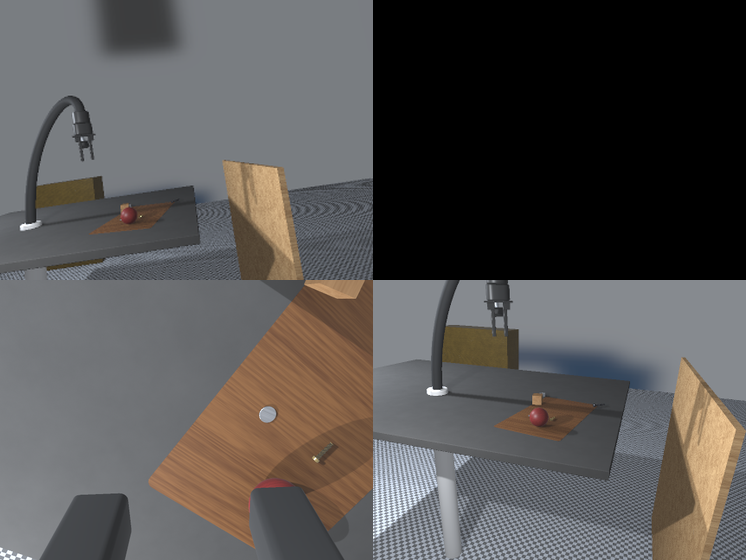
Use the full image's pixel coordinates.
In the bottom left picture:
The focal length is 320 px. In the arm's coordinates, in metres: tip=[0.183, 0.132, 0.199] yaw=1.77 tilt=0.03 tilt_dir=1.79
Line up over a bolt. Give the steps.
Bolt: at (321, 452)
Spot straight below the gripper: (177, 346)
Gap right in the image ≈ 0.173 m
Gap up in the image ≈ -0.133 m
Image right, in the arm's axes = (cos(yaw), sin(yaw)) = (cos(1.77), sin(1.77)) = (-0.198, 0.980)
Image up, in the arm's axes = (-sin(yaw), cos(yaw)) = (-0.980, -0.198)
Move = gap right × image right + gap up × image up = 0.173 × (-0.198, 0.980) + (-0.133) × (-0.980, -0.198) = (0.096, 0.196) m
Goal = tip + move = (0.183, 0.132) + (0.096, 0.196) = (0.279, 0.328) m
Distance to move = √(0.096² + 0.196²) = 0.218 m
Lined up before the move (within 0.02 m)? 0.218 ≥ 0.02, so no
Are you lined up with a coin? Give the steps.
Coin: at (267, 414)
Spot straight below the gripper: (177, 346)
Gap right in the image ≈ 0.102 m
Gap up in the image ≈ -0.081 m
Image right, in the arm's axes = (cos(yaw), sin(yaw)) = (cos(1.77), sin(1.77)) = (-0.198, 0.980)
Image up, in the arm's axes = (-sin(yaw), cos(yaw)) = (-0.980, -0.198)
Move = gap right × image right + gap up × image up = 0.102 × (-0.198, 0.980) + (-0.081) × (-0.980, -0.198) = (0.059, 0.116) m
Goal = tip + move = (0.183, 0.132) + (0.059, 0.116) = (0.242, 0.248) m
Distance to move = √(0.059² + 0.116²) = 0.130 m
Lined up (within 0.02 m)? 0.130 ≥ 0.02, so no
